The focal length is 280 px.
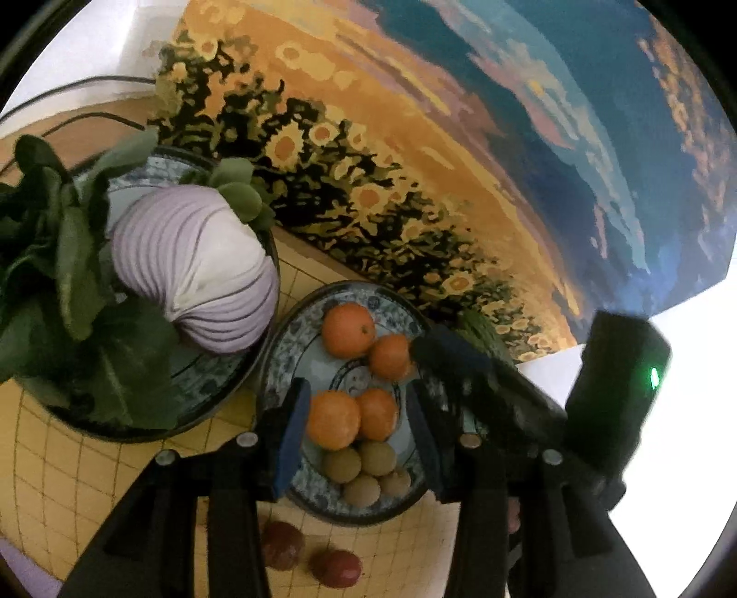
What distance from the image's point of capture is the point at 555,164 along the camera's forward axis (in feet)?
0.38

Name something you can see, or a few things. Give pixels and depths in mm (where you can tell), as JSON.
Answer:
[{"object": "halved purple onion", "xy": [198, 276], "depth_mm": 104}, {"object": "blue patterned plate", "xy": [295, 331], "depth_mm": 166}, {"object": "yellow grid mat", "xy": [46, 483]}, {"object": "sunflower painting", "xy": [415, 161], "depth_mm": 141}]

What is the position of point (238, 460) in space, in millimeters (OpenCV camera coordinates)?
(-33, 41, 66)

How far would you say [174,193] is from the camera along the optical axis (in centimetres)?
9.9

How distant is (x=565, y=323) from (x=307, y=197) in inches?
11.32

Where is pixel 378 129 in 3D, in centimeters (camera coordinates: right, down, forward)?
(1.2, -9.7, 12.6)

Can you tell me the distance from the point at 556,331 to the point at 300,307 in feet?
0.94

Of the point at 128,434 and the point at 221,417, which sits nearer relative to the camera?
the point at 128,434

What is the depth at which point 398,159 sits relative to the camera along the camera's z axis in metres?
0.14

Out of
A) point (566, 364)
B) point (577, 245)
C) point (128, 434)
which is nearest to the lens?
point (128, 434)

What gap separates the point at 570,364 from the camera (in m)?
0.31

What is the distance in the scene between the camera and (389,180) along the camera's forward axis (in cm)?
15.5

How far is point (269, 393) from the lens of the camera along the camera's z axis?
0.14 meters

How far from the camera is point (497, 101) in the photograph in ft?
0.32

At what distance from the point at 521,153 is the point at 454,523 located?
1.059 feet

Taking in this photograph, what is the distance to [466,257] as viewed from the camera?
0.658 ft

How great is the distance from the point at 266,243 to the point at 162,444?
131 millimetres

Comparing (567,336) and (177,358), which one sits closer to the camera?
(177,358)
